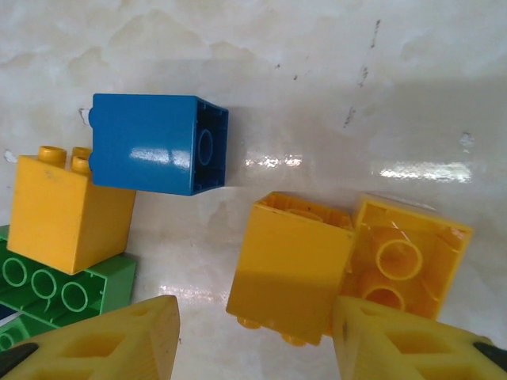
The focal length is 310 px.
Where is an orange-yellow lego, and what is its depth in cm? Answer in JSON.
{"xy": [69, 222], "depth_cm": 11.3}
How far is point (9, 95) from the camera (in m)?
0.152
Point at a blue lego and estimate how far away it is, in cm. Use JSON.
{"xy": [159, 142], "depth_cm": 10.0}
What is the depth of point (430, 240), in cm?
10.3
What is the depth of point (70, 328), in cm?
7.0
